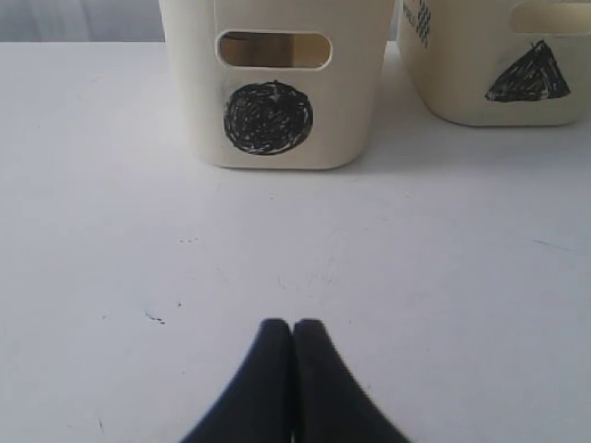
### Given the circle bin at (354, 133) and the bare counter at (58, 248), return the one farther from the camera.
Options: the circle bin | the bare counter
the circle bin

### Depth estimate for pixel (157, 42), please.
Options: 74.5 centimetres | 37.0 centimetres
74.5 centimetres

### Which one is less deep in the scene, pixel (82, 338) or pixel (10, 259)?
Options: pixel (10, 259) | pixel (82, 338)
pixel (82, 338)

### For this image, determine the depth of pixel (57, 195).
Options: 42.3 centimetres | 21.4 centimetres
42.3 centimetres

### what depth is pixel (101, 377) at
Options: 49.9 centimetres | 29.2 centimetres
29.2 centimetres

### Give me the range from the camera to pixel (384, 403).
Options: 28.7 centimetres | 14.5 centimetres | 20.4 centimetres | 10.3 centimetres
28.7 centimetres

### Report the depth value at pixel (226, 367).
Options: 30.0 centimetres | 57.3 centimetres
30.0 centimetres

### Tell me how far it is between pixel (10, 259) and the circle bin at (354, 133).
Options: 12.3 centimetres | 55.7 centimetres | 5.8 centimetres | 26.2 centimetres
26.2 centimetres

